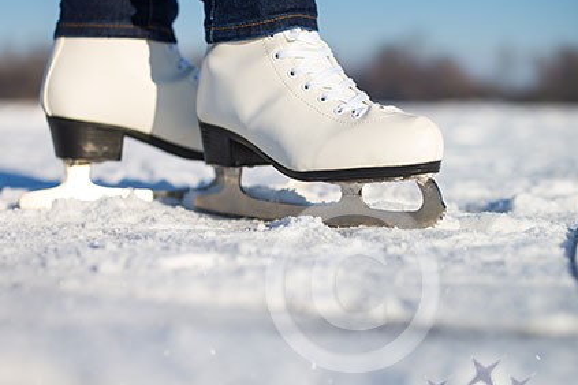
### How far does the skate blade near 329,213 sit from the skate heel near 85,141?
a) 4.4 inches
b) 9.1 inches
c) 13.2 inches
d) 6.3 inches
c

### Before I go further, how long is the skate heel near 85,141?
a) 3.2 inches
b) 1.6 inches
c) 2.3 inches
a

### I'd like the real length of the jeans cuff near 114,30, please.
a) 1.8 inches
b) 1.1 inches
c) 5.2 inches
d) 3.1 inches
c

